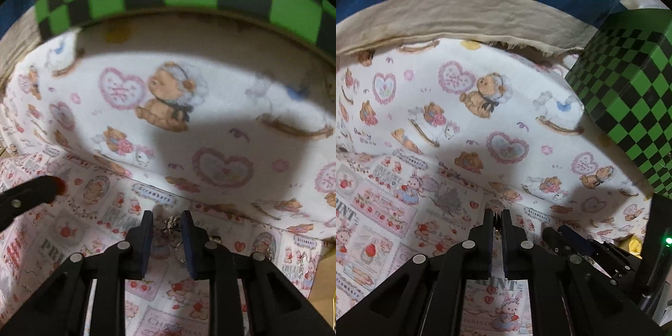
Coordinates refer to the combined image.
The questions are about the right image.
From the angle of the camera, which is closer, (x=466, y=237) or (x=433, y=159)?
(x=466, y=237)

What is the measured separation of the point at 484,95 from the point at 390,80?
0.088m

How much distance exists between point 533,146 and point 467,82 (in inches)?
2.90

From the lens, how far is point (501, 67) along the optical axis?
0.096 meters

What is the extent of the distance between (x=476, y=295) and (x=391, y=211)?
0.114 m

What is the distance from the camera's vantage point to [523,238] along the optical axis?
86 millimetres

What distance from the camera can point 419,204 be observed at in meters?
0.141

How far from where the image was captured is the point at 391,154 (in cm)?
15.9

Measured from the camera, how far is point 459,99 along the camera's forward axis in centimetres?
11.2

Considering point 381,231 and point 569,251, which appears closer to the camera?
point 381,231

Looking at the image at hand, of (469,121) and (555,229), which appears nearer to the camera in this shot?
(469,121)

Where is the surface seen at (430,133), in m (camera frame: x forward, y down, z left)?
(0.139, -0.034, 0.071)

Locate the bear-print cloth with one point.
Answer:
(470, 103)

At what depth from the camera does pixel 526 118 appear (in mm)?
116

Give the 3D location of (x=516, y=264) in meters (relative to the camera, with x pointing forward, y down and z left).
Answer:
(0.067, 0.047, -0.006)

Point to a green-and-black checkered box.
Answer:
(651, 90)

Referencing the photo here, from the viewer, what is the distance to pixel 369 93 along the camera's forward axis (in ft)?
0.338

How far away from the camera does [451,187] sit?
17.3cm
